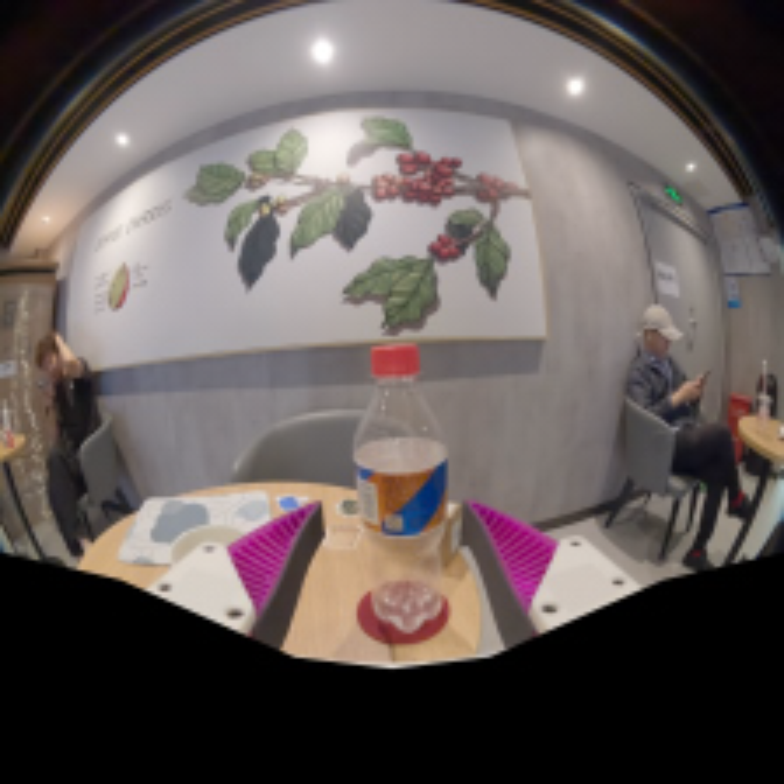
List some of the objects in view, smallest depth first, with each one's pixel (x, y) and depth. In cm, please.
plastic bottle with red cap: [400, 453]; 17.1 cm
white bowl: [218, 533]; 23.1 cm
red round coaster: [365, 614]; 24.5 cm
botanical wall picture: [292, 211]; 110.5 cm
grey chair: [313, 446]; 112.4 cm

